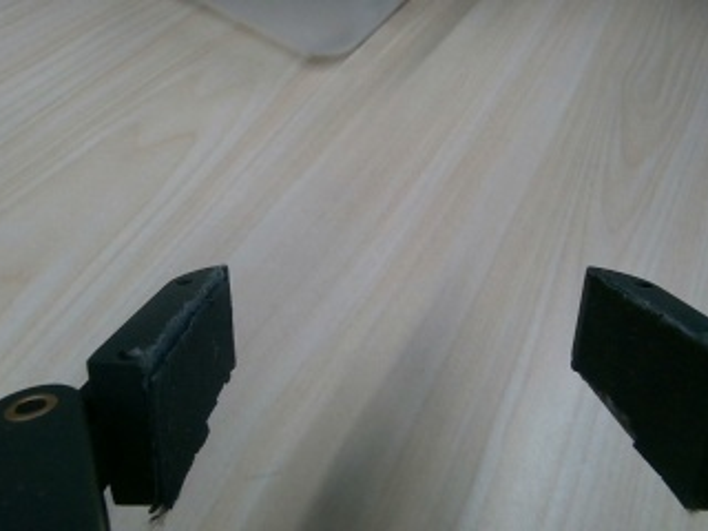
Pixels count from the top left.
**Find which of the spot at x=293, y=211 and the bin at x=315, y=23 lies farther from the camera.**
bin at x=315, y=23

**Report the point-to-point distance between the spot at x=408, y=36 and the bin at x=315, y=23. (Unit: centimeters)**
4.8

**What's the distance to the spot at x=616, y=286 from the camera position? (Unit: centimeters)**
7.2

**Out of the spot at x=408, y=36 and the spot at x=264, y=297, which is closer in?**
spot at x=264, y=297

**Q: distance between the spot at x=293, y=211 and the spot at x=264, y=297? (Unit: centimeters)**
3.8

